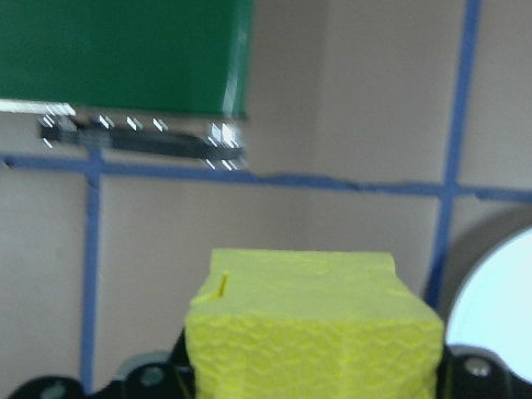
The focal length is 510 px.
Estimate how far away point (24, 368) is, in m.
0.372
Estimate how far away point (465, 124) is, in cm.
34.3
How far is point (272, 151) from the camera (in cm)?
34.6
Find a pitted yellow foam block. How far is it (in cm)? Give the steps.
Position in the image: (286, 325)
Opposite edges: (185, 324), (442, 324)
Size in the image = 442 − 185 = 257 px
Physical size ≈ 5.8 cm
Depth = focal length × physical size ÷ size in the image = 510 × 5.8 ÷ 257 = 11.5 cm
